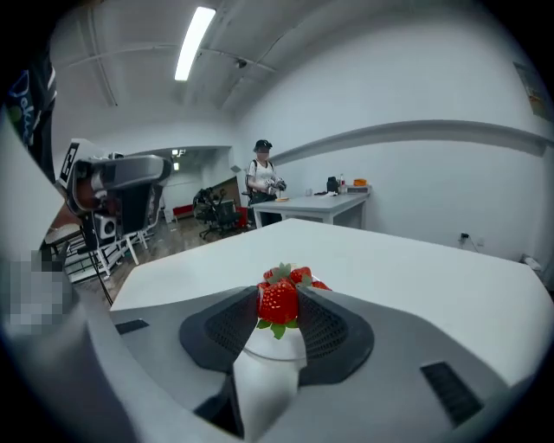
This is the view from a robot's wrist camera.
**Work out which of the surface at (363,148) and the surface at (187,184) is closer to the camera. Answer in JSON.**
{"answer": "surface at (363,148)"}

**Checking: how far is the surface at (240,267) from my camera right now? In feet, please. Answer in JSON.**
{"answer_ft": 0.9}

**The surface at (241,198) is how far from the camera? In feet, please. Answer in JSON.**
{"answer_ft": 11.5}

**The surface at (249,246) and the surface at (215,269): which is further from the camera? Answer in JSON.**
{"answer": "surface at (249,246)"}

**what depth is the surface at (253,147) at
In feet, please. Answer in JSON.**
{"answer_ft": 8.5}

